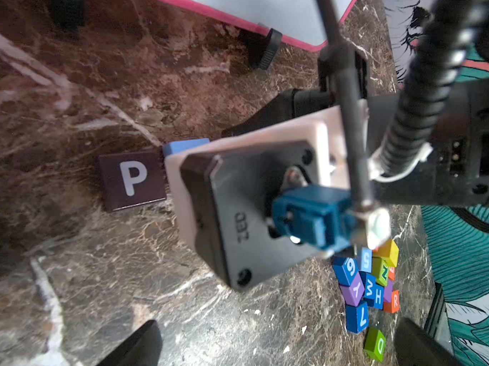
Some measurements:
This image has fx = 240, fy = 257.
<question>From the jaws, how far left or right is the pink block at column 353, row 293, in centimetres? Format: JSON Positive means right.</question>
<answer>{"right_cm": 9.2}</answer>
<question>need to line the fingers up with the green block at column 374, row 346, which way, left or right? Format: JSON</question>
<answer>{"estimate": "right"}</answer>
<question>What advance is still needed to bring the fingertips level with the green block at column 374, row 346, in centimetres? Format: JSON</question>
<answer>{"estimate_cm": 13.9}</answer>
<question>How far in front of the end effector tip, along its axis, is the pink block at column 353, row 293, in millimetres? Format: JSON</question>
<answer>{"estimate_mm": 146}</answer>
